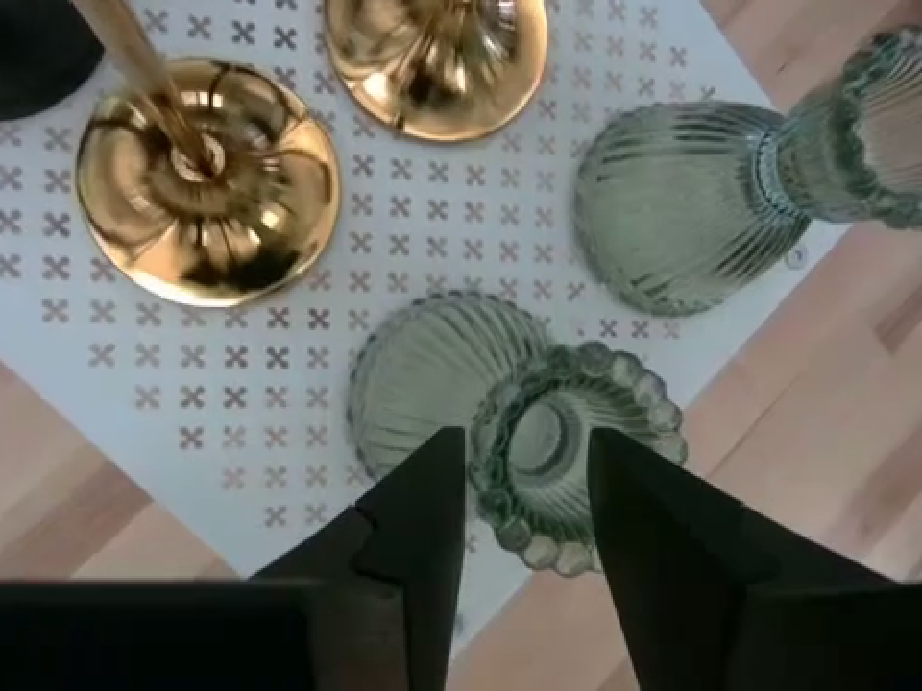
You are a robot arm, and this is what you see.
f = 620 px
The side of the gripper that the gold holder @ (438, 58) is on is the left.
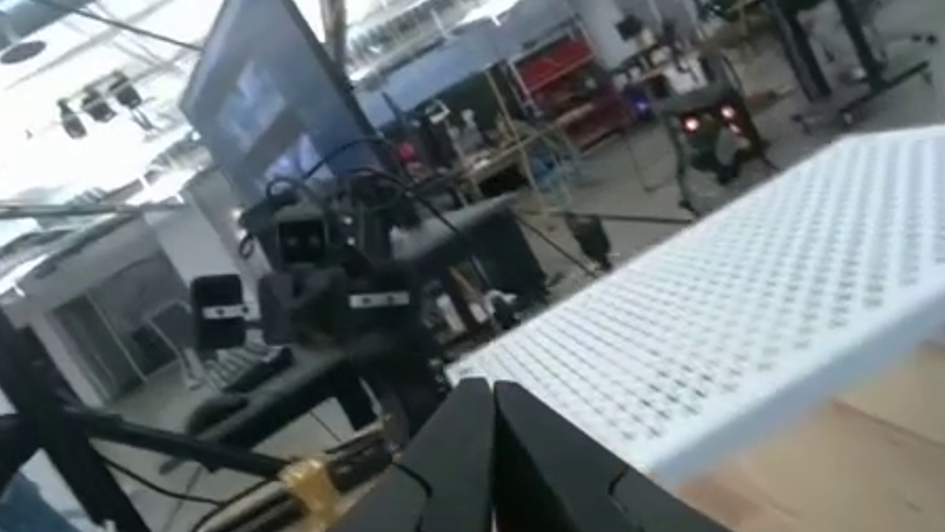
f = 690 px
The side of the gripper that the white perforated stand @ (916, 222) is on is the right.
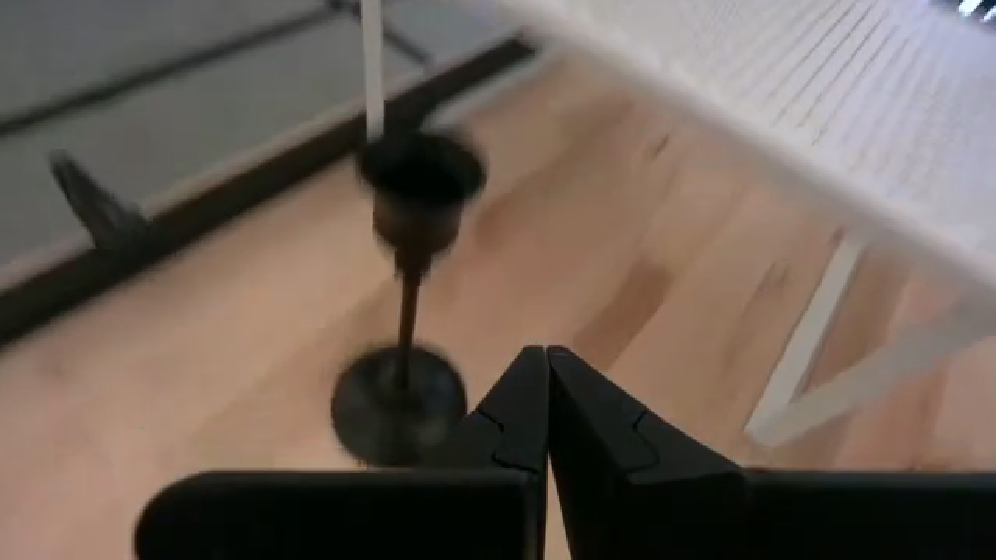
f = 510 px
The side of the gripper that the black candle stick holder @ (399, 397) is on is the left.
